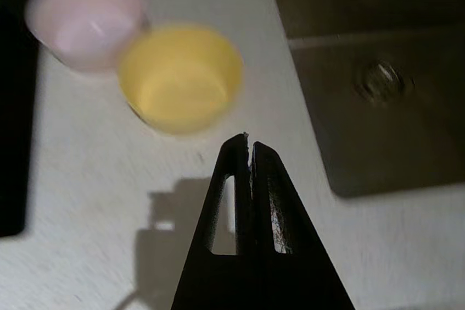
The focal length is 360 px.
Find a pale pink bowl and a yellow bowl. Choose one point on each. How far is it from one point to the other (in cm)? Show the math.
Pale pink bowl: pixel (84, 12), depth ≈ 43.4 cm
Yellow bowl: pixel (179, 71), depth ≈ 39.7 cm
Difference across the image ≈ 14.6 cm
Depth difference = 43.4 − 39.7 = 3.7 cm
Distance = √(difference across the image² + depth difference²) = √(14.6² + 3.7²) = 15.1 cm
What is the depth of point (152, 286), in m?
0.303
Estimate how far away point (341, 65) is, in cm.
69.2
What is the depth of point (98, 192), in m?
0.337
